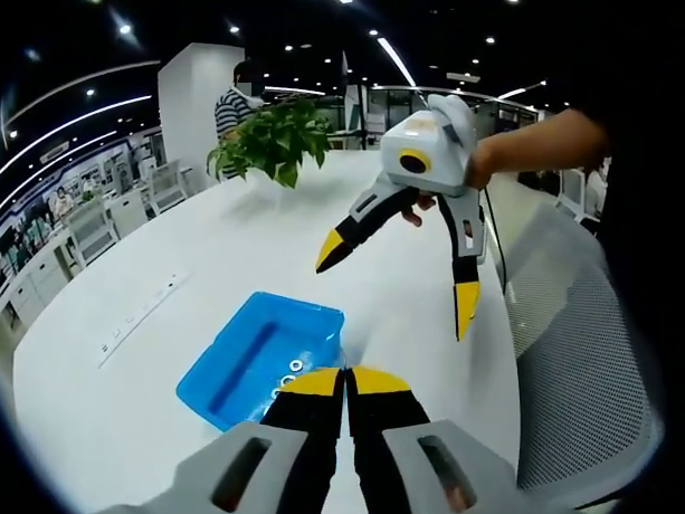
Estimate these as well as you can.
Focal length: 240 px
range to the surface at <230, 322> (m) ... 0.24
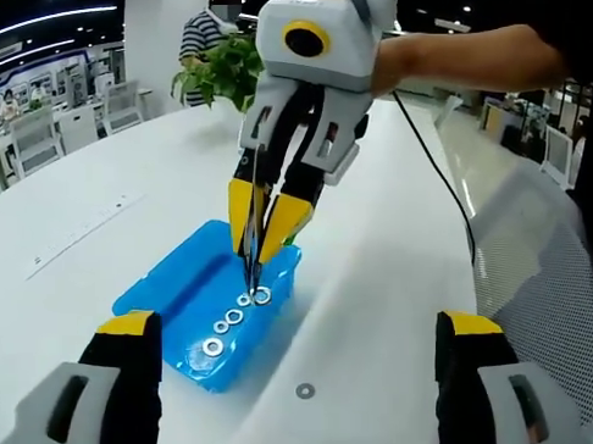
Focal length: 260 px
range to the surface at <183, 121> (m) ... 0.93
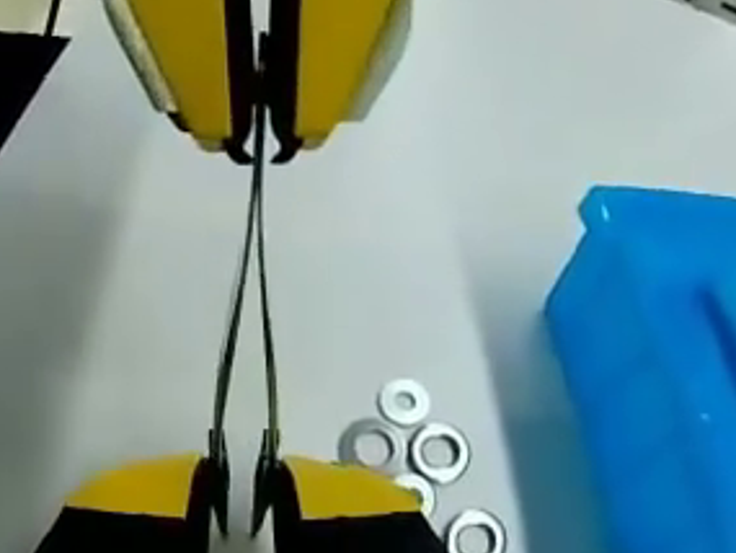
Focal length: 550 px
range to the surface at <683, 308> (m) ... 0.22
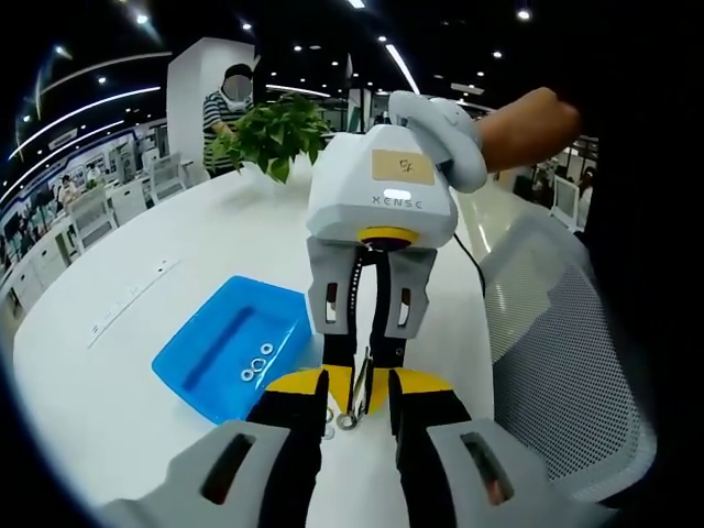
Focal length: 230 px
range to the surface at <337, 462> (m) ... 0.15
